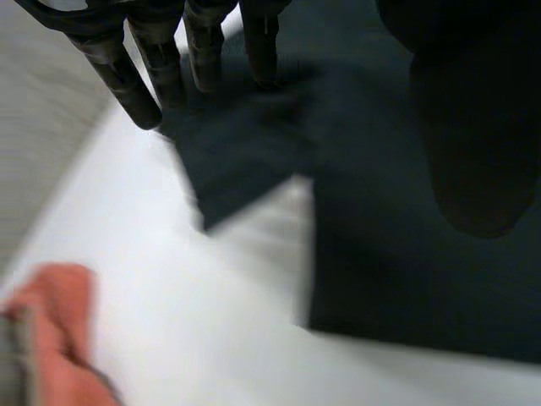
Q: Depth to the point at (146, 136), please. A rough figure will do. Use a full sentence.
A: The depth of the point at (146, 136) is 52 cm.
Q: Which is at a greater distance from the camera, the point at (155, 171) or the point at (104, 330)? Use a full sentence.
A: Of the pair the point at (155, 171) and the point at (104, 330), the one farther out is the point at (155, 171).
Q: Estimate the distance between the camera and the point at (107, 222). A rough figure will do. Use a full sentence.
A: The point at (107, 222) is at a depth of 45 cm.
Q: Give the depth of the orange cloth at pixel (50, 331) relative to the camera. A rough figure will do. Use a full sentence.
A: From the lens, the orange cloth at pixel (50, 331) is about 34 cm away.
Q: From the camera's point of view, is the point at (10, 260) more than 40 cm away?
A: yes
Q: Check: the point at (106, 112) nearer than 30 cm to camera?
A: no
